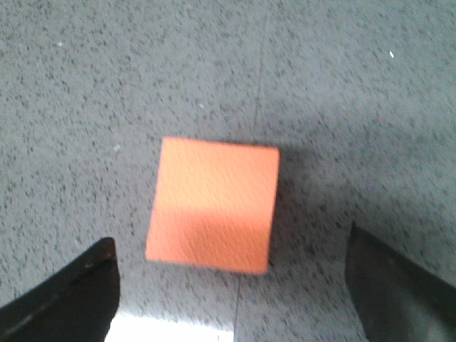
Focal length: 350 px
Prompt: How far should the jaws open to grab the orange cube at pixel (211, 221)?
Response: I'd put it at 5.9 cm.

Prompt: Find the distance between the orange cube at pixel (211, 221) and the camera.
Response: 17.2 cm.

